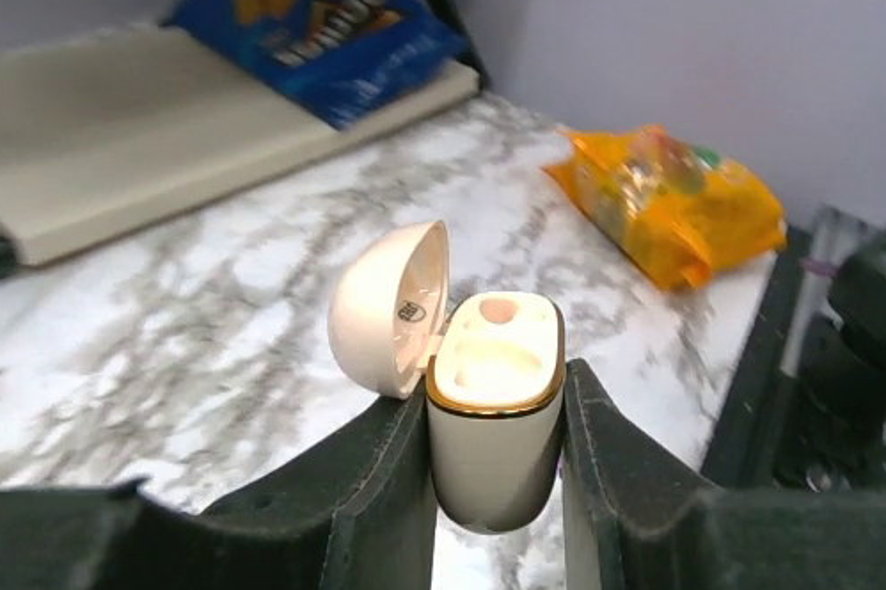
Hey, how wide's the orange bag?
It measures about 11.7 centimetres.

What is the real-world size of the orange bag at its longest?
It measures roughly 16.7 centimetres.

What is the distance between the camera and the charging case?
Maybe 10.5 centimetres.

